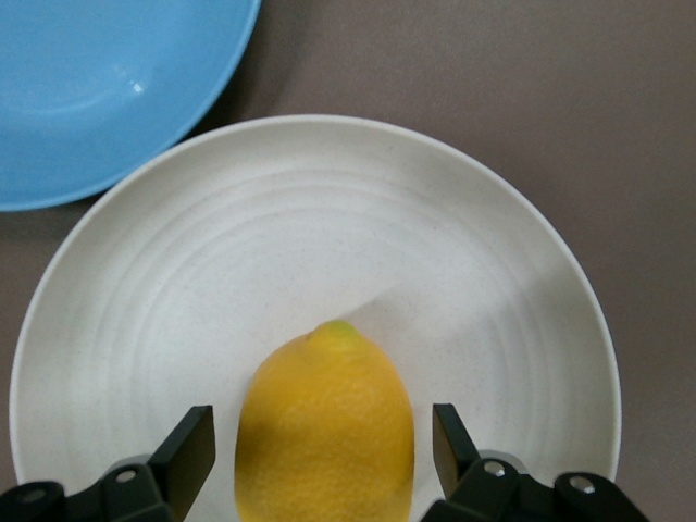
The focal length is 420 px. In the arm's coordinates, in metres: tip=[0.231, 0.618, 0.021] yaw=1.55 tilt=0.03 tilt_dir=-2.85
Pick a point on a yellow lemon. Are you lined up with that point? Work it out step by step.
Yellow lemon: pixel (324, 437)
Where the gripper would land: (323, 415)
Offset right in the image ≈ 0.003 m
Offset up in the image ≈ 0.012 m, after correcting for the viewing angle (in raw pixels, the point is below the landing spot)
Image right, in the arm's axes = (cos(yaw), sin(yaw)) = (cos(1.55), sin(1.55)) = (0.021, 1.000)
Image up, in the arm's axes = (-sin(yaw), cos(yaw)) = (-1.000, 0.021)
Move = offset right × image right + offset up × image up = 0.003 × (0.021, 1.000) + 0.012 × (-1.000, 0.021) = (-0.012, 0.003) m
New position = tip + move = (0.231, 0.618) + (-0.012, 0.003) = (0.219, 0.621) m
Distance to move = √((-0.012)² + 0.003²) = 0.012 m
Lined up (within 0.02 m)? 0.012 < 0.02, so yes
